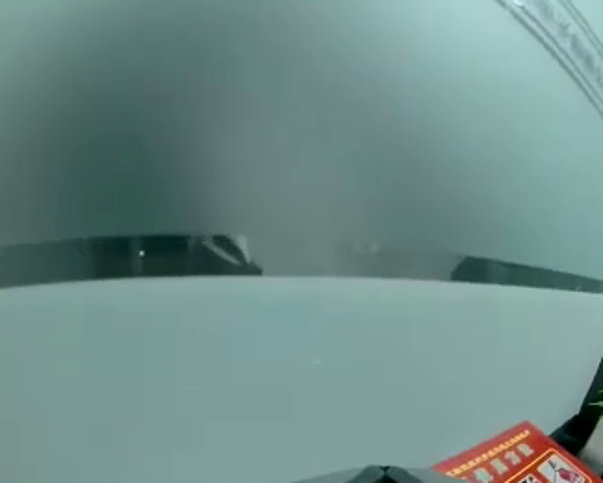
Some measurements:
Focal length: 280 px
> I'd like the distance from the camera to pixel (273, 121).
Approx. 23.1 centimeters.
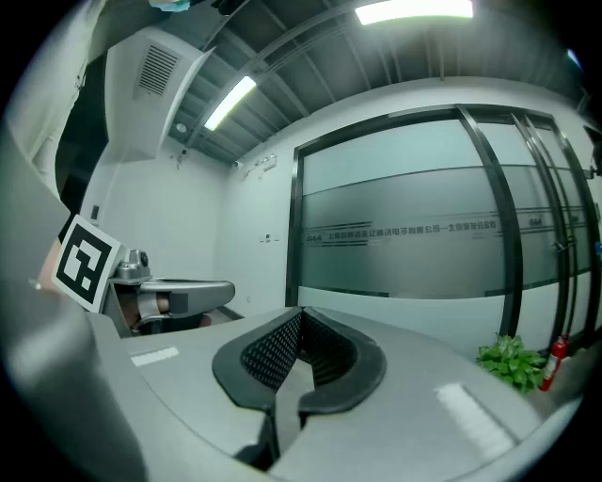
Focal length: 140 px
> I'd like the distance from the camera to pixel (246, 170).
Approx. 240.7 centimeters.
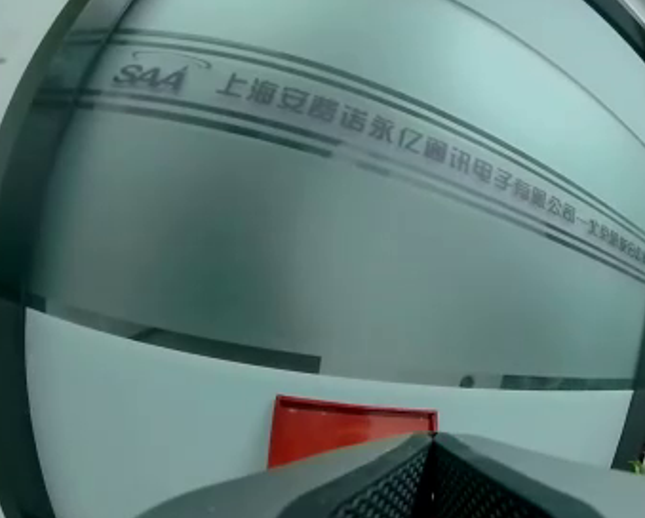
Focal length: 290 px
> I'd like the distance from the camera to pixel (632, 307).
Approx. 63.5 centimeters.
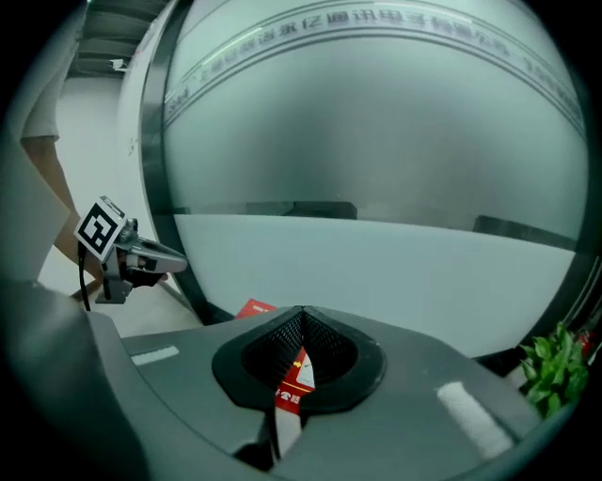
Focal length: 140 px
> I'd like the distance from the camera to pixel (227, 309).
Approx. 67.6 centimeters.
